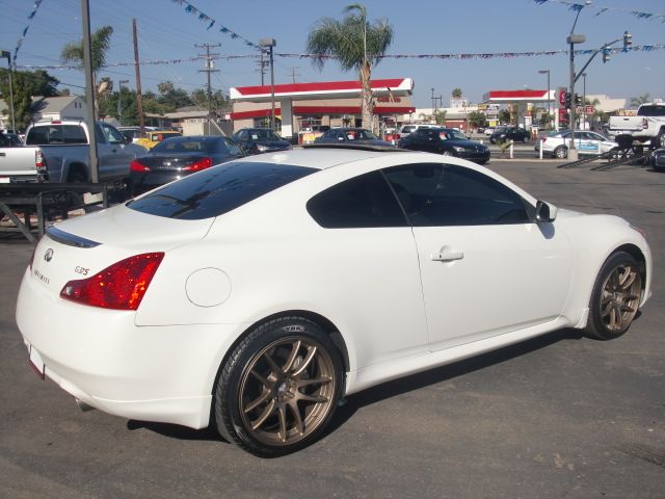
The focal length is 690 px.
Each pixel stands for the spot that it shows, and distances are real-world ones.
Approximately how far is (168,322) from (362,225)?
4.20ft

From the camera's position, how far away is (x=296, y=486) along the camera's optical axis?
131 inches

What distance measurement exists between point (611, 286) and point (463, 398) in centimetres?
180

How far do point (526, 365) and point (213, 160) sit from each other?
31.3 ft

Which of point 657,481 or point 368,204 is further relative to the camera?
point 368,204

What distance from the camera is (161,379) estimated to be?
3246mm

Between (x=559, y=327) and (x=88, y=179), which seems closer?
(x=559, y=327)

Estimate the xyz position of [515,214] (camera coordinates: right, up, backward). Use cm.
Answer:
(126, 24, -471)

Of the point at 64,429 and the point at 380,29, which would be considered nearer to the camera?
the point at 64,429

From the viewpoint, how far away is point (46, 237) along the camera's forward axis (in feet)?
12.9

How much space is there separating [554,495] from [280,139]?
2738cm

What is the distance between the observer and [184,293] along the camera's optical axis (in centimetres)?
326

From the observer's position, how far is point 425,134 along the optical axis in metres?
28.5

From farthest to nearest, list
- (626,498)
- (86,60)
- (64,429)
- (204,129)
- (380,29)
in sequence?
(204,129), (380,29), (86,60), (64,429), (626,498)

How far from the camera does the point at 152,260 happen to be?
3.28 meters

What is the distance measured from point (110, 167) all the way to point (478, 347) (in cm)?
1263

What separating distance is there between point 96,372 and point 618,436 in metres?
2.81

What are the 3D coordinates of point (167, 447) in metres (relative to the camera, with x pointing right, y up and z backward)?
(-0.89, -1.07, -3.71)

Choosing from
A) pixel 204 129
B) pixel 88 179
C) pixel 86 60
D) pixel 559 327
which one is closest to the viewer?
pixel 559 327

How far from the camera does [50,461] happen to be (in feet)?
11.7

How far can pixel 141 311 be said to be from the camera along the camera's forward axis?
3.18 meters

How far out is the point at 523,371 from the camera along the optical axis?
4816 millimetres

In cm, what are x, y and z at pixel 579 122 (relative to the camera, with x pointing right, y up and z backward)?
(2516, 1298, -7000)
